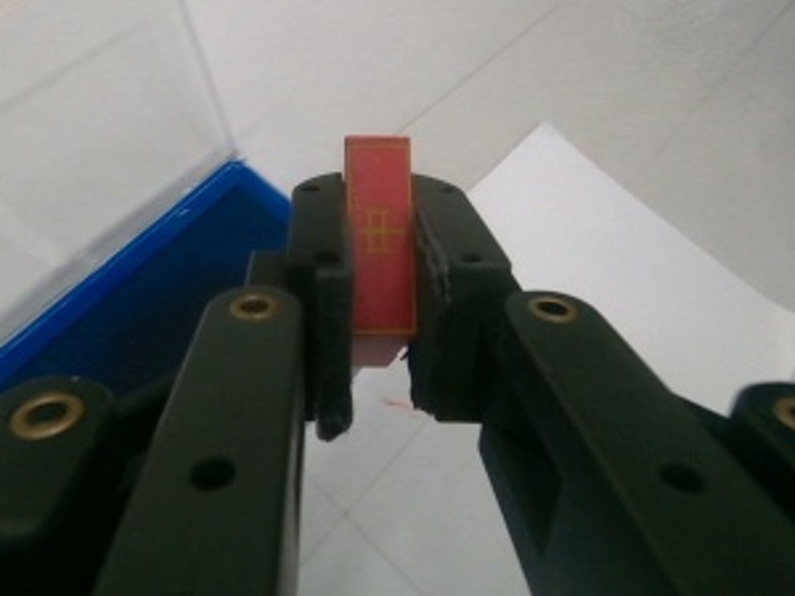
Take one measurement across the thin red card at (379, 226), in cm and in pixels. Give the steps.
Actual size: about 4.3 cm
Edge pixels: (376, 135), (384, 363)
Size in the image = sqrt((384 - 376)^2 + (363 - 135)^2) = 228 px
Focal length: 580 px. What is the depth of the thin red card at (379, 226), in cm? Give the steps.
Distance from the camera = focal length * actual size / size in the image = 580 * 4.3 / 228 = 10.9 cm
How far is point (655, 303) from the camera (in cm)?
23.7
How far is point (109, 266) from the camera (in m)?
0.193
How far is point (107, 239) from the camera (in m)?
0.217
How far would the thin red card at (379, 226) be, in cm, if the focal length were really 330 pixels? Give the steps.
Distance from the camera = focal length * actual size / size in the image = 330 * 4.3 / 228 = 6.2 cm
